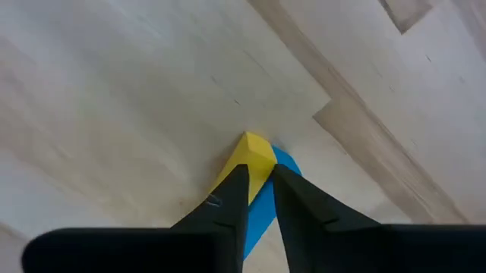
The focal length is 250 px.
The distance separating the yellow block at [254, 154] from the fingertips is 0.4 inches.
